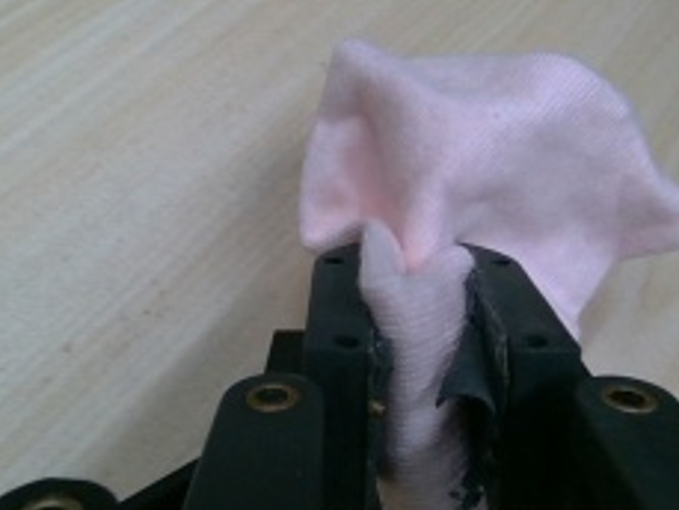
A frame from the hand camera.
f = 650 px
Of the surface at (x=389, y=386) and the surface at (x=627, y=87), the camera is farther from the surface at (x=627, y=87).
